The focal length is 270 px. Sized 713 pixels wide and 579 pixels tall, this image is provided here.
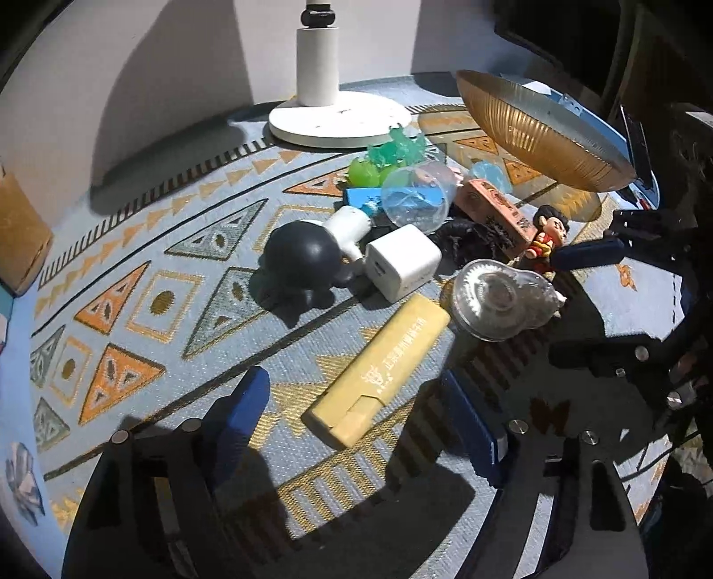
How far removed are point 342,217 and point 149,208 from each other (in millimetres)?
185

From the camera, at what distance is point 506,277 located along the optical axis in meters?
0.14

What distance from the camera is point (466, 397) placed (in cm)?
8.8

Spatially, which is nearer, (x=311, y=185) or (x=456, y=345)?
(x=456, y=345)

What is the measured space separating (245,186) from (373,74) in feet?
1.00

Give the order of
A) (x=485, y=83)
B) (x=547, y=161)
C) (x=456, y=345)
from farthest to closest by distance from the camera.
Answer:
(x=485, y=83) → (x=547, y=161) → (x=456, y=345)

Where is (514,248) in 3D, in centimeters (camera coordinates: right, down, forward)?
(9.9, -3.0, 14.6)

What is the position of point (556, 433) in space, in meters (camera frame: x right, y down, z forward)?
(0.111, 0.074, 0.105)

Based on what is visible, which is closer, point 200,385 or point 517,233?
point 200,385

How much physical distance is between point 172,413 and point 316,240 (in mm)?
112

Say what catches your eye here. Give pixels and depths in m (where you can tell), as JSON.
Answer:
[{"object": "ribbed amber glass bowl", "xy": [544, 134]}, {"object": "counter", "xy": [178, 250], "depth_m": 0.160}, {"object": "white cube charger", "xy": [403, 263], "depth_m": 0.125}]

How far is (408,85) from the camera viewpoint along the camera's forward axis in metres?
0.35

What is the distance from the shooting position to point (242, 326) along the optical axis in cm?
13.3

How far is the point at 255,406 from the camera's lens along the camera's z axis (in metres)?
0.09

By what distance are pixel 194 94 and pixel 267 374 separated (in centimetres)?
32.6

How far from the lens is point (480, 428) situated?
73 millimetres

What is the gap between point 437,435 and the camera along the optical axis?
10.9cm

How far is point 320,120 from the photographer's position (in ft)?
0.76
